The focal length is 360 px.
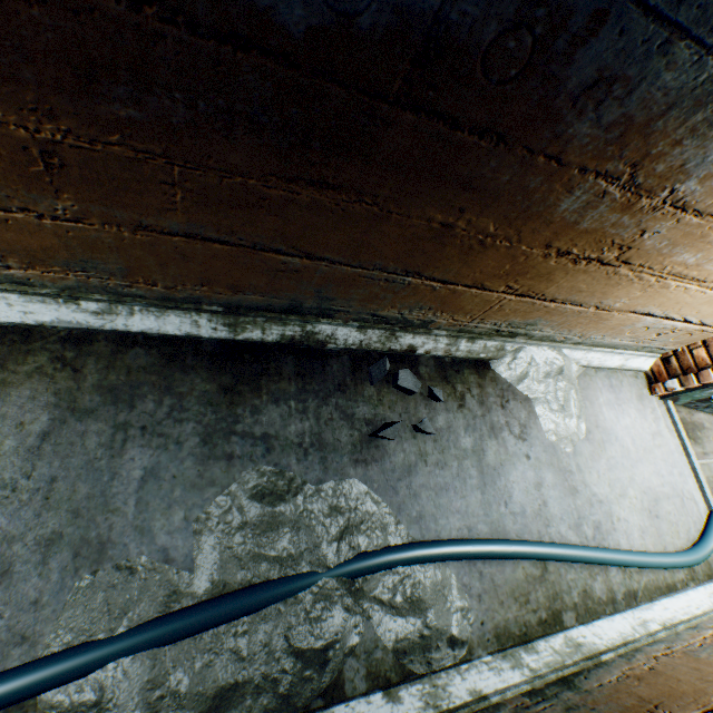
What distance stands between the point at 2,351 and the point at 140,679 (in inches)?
51.5

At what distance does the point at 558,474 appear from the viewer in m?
2.27

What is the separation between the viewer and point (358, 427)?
1.87m

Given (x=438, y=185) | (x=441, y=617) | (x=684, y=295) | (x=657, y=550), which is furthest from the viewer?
(x=657, y=550)

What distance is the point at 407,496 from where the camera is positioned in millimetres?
1833

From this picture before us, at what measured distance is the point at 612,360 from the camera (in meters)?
2.79

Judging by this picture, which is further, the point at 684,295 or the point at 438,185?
the point at 684,295

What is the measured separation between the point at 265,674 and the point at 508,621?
121 cm

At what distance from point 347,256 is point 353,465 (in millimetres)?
1015

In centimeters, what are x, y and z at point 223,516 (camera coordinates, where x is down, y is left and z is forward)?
(66, 55, 148)

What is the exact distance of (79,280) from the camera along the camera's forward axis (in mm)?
1378

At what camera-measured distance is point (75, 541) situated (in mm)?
1291

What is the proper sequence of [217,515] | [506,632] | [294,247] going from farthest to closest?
[506,632]
[217,515]
[294,247]

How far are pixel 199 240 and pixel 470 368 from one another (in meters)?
1.75

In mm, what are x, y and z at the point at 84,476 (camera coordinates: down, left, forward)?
(461, 1048, 1371)

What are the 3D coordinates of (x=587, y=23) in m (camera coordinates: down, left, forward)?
(-0.69, -0.48, 0.74)

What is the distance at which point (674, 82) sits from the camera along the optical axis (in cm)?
88

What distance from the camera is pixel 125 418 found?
58.8 inches

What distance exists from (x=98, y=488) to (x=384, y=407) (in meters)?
1.32

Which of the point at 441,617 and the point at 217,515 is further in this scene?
the point at 441,617

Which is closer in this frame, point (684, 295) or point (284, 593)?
point (284, 593)

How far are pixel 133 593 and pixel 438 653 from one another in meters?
1.29

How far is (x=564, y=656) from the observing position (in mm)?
1705
